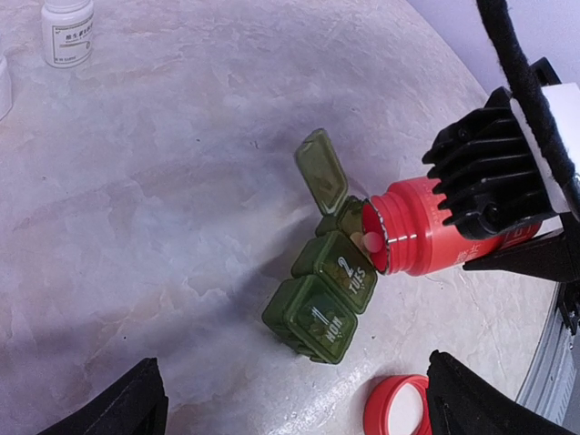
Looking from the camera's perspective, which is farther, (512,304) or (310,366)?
(512,304)

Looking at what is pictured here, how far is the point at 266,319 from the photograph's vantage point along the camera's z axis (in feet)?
0.463

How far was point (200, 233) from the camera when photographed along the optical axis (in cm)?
15.9

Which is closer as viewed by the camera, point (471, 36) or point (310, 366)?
point (310, 366)

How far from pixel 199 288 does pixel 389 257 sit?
0.090m

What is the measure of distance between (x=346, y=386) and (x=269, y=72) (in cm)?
22.5

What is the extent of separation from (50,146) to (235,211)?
11.1 centimetres

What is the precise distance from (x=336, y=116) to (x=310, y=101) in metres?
0.024

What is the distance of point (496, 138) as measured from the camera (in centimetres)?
7.9

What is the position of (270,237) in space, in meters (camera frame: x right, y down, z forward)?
(-0.010, 0.011, 0.176)

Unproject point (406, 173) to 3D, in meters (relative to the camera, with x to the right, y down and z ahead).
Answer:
(0.099, -0.037, 0.259)

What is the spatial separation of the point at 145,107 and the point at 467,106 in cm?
44.4

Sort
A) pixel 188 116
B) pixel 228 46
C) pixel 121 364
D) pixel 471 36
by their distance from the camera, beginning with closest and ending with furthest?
pixel 121 364, pixel 188 116, pixel 228 46, pixel 471 36

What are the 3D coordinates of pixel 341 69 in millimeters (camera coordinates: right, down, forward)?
(49, -141, 283)

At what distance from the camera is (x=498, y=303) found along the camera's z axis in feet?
0.834

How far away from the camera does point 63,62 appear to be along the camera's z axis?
5.92 inches

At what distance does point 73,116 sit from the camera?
0.486 ft

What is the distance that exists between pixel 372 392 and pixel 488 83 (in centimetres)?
68.1

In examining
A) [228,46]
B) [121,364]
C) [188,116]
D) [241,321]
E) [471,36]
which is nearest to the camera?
[121,364]

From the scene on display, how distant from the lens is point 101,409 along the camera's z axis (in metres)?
0.061

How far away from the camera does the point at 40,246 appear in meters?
0.117

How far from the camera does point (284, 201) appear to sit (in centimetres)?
19.0

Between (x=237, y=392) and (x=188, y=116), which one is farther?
(x=188, y=116)
